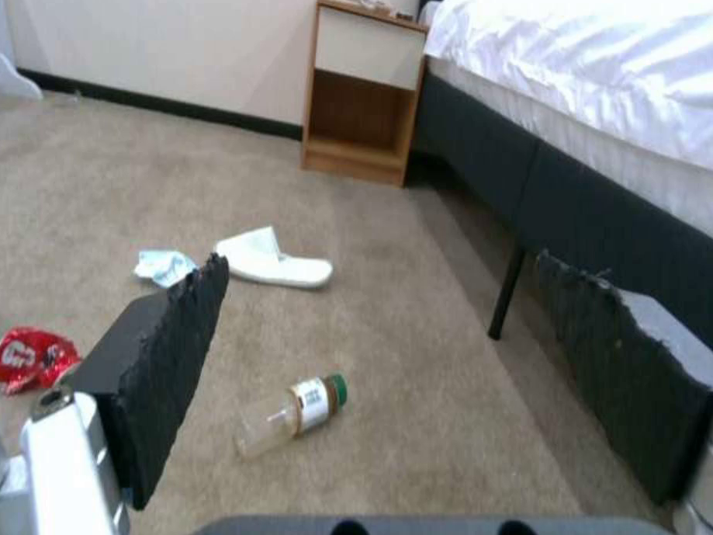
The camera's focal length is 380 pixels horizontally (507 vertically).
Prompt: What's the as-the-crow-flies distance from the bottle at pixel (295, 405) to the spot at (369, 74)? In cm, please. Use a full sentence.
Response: The bottle at pixel (295, 405) and the spot at (369, 74) sit about 104.4 cm from each other.

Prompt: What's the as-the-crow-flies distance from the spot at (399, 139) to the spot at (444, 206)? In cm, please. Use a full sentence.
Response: The spot at (399, 139) and the spot at (444, 206) sit about 27.9 cm from each other.

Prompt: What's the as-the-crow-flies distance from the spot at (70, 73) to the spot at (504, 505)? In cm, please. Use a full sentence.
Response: The spot at (70, 73) and the spot at (504, 505) sit about 186.3 cm from each other.

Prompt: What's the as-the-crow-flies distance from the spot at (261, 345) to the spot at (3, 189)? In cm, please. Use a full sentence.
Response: The spot at (261, 345) and the spot at (3, 189) sit about 75.8 cm from each other.

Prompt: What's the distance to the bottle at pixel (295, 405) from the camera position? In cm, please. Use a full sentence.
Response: The z-distance from the camera to the bottle at pixel (295, 405) is 54.1 cm.

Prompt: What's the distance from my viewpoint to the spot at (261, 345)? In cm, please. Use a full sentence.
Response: Along the camera's viewing axis, the spot at (261, 345) is 69.2 cm out.

